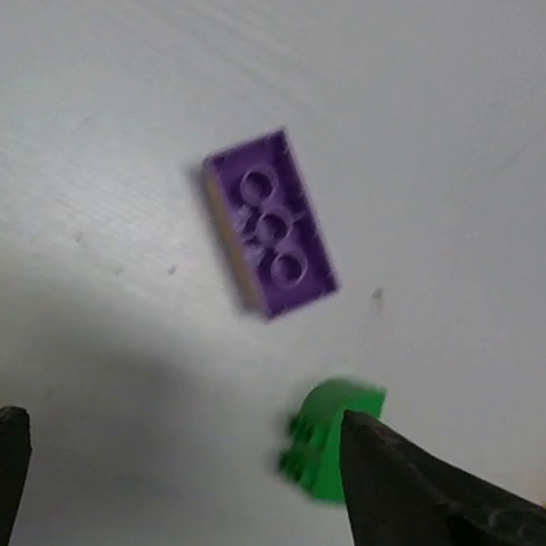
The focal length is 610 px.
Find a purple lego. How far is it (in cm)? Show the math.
Pixel: (257, 195)
Endpoints: (240, 146), (297, 306)
Span in the image = sqrt((297 - 240)^2 + (306 - 146)^2) = 170 px
True span ≈ 6.2 cm
Distance = focal length * true span / span in the image = 610 * 6.2 / 170 = 22.2 cm
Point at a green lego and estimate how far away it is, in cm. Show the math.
Pixel: (310, 461)
Endpoints: (306, 489), (351, 380)
Span in the image = sqrt((351 - 306)^2 + (489 - 380)^2) = 118 px
True span ≈ 4.7 cm
Distance = focal length * true span / span in the image = 610 * 4.7 / 118 = 24.3 cm
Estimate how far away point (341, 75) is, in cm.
24.4
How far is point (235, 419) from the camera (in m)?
0.254
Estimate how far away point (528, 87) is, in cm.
26.1
